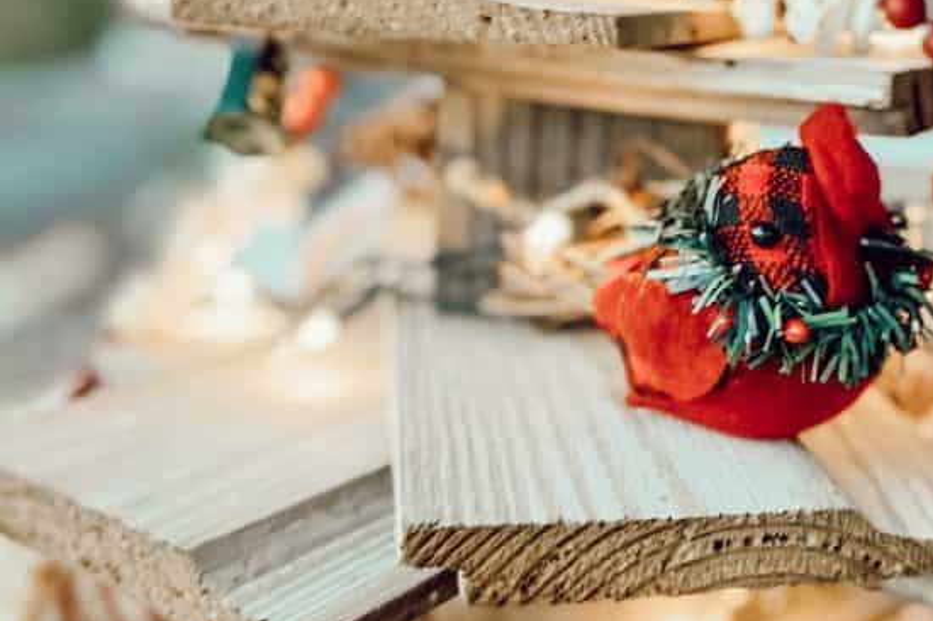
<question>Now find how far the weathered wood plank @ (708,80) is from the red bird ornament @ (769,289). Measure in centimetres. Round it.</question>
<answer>6 cm.</answer>
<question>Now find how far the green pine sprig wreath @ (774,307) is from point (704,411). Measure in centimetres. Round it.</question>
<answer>5 cm.</answer>
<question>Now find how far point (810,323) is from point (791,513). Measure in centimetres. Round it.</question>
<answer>5 cm.</answer>
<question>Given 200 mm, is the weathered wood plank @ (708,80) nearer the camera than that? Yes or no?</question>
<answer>No.</answer>
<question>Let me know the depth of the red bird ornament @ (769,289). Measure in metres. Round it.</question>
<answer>0.45 m.</answer>
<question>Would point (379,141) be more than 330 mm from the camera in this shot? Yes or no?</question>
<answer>Yes.</answer>
